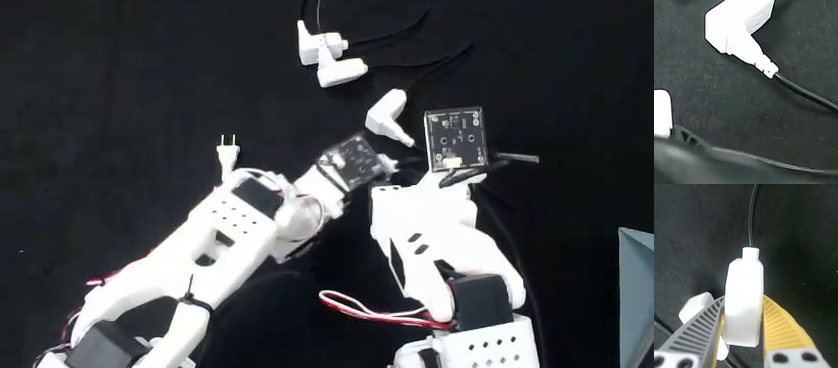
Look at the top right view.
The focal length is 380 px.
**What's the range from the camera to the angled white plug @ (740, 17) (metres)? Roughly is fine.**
0.25 metres

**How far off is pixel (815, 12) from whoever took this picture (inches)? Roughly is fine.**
11 inches

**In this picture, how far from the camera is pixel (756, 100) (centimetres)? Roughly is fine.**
25 centimetres

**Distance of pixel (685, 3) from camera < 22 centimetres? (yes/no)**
no

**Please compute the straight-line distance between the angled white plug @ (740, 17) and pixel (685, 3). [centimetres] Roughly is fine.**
5 centimetres

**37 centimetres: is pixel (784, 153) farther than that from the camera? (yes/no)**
no

